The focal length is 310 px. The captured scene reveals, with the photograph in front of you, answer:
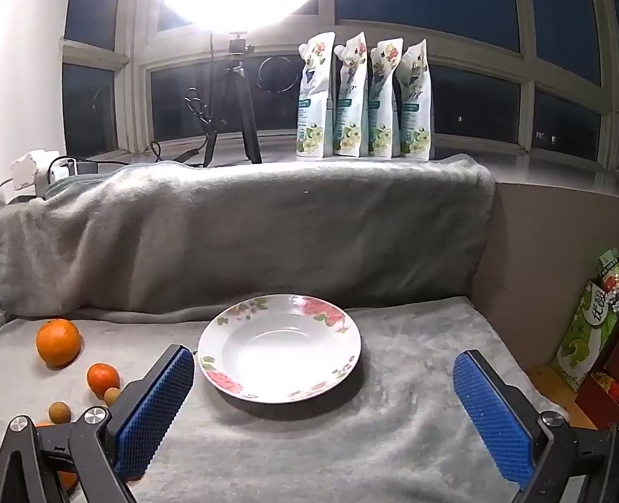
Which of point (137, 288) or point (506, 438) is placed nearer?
point (506, 438)

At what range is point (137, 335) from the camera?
0.375 m

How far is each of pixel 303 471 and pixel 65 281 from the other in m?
0.416

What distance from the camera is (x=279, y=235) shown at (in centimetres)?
38.6

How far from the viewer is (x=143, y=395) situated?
0.075 m

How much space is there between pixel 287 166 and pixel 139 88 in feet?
3.102

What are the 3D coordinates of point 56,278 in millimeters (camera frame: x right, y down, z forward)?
(-393, 38, 367)

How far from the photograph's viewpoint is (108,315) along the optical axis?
40.6 centimetres

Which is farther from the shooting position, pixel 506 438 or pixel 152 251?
pixel 152 251

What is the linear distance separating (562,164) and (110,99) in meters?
1.982

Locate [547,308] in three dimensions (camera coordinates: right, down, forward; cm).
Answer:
(48.0, 11.2, 49.3)

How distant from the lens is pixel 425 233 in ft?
1.296

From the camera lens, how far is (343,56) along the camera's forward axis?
19.56 inches

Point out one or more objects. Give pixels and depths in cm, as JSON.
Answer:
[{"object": "mandarin", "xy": [104, 378], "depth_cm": 27.0}, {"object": "tangerine", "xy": [58, 342], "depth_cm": 29.7}, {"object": "floral plate", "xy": [237, 388], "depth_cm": 27.8}]

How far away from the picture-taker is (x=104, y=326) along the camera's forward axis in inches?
15.27

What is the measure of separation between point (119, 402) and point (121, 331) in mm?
387

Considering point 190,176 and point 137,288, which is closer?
point 190,176

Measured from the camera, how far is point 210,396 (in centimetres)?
29.2
